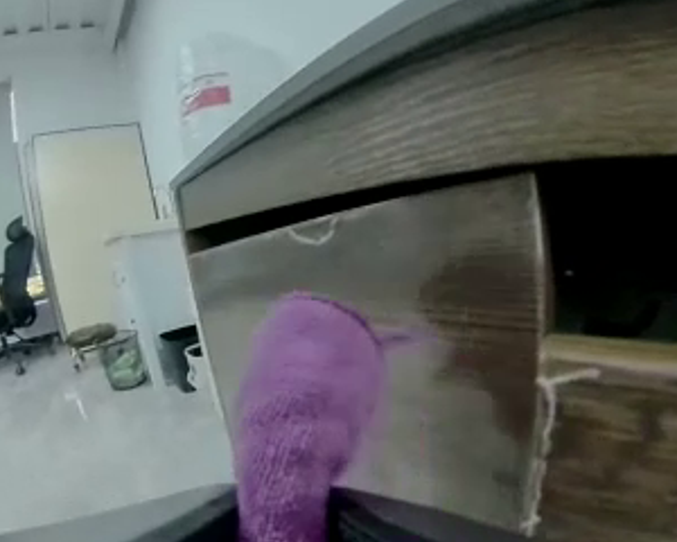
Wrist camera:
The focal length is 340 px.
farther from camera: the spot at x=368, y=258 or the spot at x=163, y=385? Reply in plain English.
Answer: The spot at x=163, y=385 is farther.
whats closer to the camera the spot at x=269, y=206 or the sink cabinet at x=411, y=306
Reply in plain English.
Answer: The closer one is the sink cabinet at x=411, y=306.
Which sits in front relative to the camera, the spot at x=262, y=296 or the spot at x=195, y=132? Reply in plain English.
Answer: Looks like the spot at x=262, y=296.
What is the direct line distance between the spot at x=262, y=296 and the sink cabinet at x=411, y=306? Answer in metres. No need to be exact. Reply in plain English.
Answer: Somewhere around 0.14 metres.
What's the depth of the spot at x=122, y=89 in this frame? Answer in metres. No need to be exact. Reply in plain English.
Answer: 2.49 metres from the camera.
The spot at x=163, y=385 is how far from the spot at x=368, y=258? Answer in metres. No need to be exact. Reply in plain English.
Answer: Somewhere around 1.69 metres.
